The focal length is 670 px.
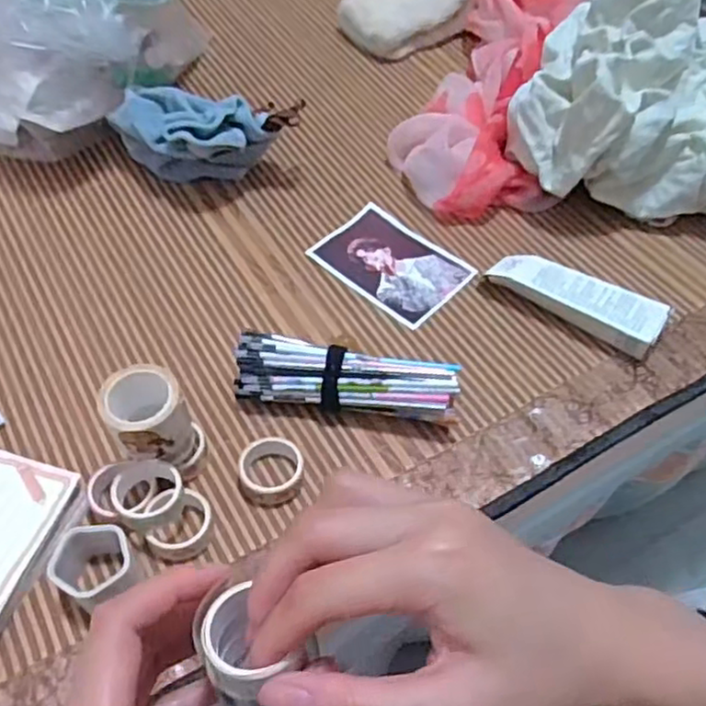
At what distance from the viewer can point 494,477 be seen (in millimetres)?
397

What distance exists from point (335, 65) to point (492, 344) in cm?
36.6

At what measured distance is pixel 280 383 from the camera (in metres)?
0.409

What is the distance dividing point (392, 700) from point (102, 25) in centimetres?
49.5

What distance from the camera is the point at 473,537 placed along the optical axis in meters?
0.216

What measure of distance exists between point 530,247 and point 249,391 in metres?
0.258

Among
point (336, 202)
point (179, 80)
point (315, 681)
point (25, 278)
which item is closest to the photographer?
point (315, 681)

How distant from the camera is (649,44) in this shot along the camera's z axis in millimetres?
503

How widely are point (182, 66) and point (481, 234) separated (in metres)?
0.330

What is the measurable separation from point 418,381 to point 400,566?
0.202m

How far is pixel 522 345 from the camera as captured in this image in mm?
462

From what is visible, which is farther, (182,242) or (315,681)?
(182,242)

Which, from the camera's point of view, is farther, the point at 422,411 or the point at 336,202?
the point at 336,202

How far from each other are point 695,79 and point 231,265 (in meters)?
0.382

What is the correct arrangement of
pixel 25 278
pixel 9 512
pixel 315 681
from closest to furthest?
pixel 315 681 → pixel 9 512 → pixel 25 278

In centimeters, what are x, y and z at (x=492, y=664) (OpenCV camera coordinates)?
(4.4, 9.7, 20.1)

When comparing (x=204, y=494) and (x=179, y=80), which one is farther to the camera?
(x=179, y=80)

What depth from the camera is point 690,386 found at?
0.435 m

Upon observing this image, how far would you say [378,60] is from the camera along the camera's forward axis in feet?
2.244

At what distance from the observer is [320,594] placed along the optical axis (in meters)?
0.210

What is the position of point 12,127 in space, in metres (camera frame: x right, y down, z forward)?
(-0.258, -0.169, 0.539)

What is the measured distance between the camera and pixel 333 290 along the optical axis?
1.612ft

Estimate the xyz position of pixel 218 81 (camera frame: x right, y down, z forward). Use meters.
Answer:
(-0.125, -0.252, 0.663)
